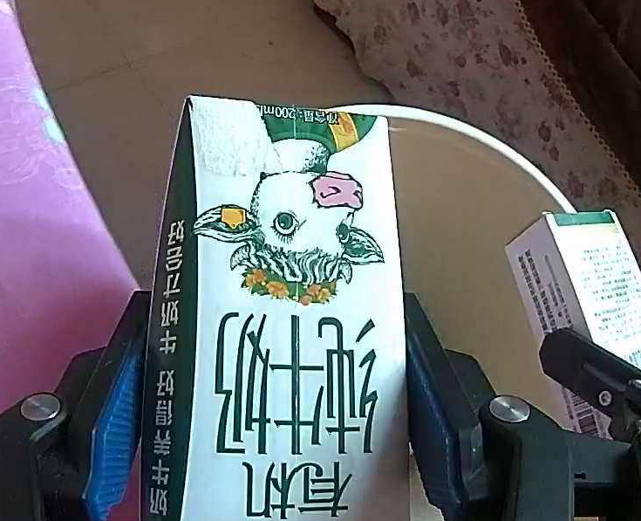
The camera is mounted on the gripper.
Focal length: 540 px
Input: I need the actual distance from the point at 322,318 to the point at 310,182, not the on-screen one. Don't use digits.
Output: Three centimetres
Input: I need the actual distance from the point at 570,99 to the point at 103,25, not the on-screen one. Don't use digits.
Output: Seventy-two centimetres
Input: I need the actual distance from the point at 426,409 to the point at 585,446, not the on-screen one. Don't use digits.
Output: Three centimetres
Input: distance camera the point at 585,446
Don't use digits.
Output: Eight centimetres
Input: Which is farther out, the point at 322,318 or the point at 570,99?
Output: The point at 570,99
